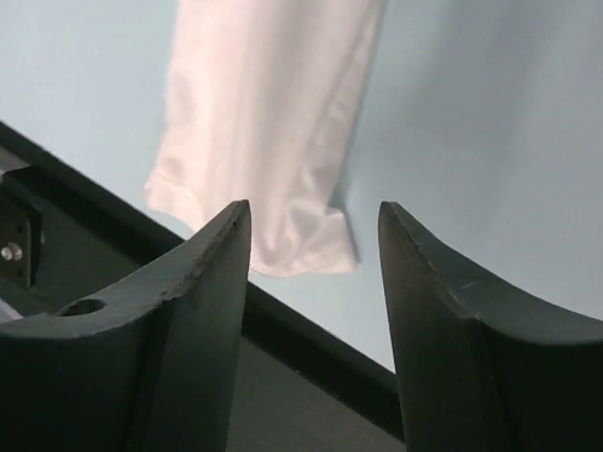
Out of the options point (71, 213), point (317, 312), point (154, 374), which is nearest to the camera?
point (154, 374)

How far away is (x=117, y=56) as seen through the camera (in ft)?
0.759

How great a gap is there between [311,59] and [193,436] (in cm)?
14.1

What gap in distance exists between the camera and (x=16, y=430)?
0.141ft

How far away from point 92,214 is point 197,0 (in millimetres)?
142

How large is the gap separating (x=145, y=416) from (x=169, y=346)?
0.40 inches

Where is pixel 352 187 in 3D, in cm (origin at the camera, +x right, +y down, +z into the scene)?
(2.1, -1.6, 19.3)

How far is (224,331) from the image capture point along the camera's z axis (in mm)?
106

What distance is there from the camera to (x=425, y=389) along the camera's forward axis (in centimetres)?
8.7

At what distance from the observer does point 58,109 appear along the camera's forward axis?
261 mm

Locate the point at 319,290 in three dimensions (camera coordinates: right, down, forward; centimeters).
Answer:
(0.8, 2.9, 21.5)

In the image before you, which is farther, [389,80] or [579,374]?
[389,80]

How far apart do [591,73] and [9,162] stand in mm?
313

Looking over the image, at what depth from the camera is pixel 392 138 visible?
0.586 feet

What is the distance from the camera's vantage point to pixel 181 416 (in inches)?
3.23

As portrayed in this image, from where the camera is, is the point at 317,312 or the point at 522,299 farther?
the point at 317,312

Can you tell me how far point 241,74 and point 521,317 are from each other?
0.164 metres

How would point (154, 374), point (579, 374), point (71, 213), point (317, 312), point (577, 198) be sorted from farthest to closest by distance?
point (71, 213), point (317, 312), point (577, 198), point (154, 374), point (579, 374)

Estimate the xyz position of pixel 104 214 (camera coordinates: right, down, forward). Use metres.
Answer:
(-0.114, -0.007, 0.274)

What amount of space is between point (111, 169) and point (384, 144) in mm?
152

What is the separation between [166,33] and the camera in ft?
0.701

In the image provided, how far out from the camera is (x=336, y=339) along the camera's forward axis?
22.0 cm
